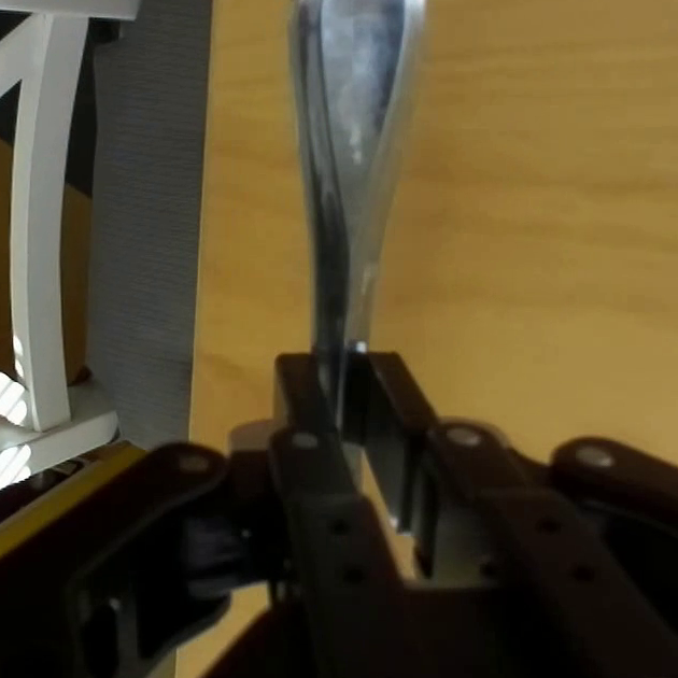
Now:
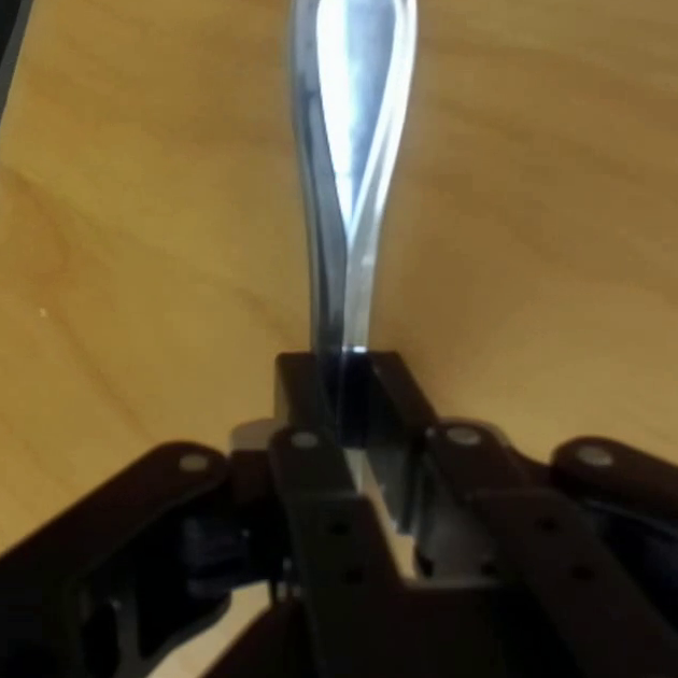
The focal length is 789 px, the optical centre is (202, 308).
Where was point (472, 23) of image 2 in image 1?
[657, 159]
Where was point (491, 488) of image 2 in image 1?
on the gripper
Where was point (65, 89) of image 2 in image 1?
[254, 280]
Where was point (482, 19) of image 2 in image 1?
[666, 155]
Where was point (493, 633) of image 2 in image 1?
on the gripper
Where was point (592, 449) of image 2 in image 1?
on the gripper
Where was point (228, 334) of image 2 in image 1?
hidden
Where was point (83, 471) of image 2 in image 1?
hidden
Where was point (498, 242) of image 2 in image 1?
out of view
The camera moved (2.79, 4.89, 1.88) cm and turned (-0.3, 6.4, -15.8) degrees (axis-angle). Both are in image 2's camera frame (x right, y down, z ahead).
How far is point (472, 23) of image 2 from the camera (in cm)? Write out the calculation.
In image 1: (657, 159)
Lens distortion: small
With the camera's turn undone = (657, 159) rotated by (0.3, -6.4, 15.8) degrees = (569, 274)
Parallax in y = 274 - 23 = 251 px
Pixels from centre = 274 - 308 = -34 px
Depth = (focal length * move down - pixels from centre * move ahead) / parallax = (789 * 4.89 - (-34) * 1.88) / 251 = (3858.21 - (-63.92)) / 251 = 3922.13 / 251 = 15.6 cm
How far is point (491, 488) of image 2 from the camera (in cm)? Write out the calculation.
In image 1: it moves with the camera, so can't triangulate
Depth ≈ 11.0 cm
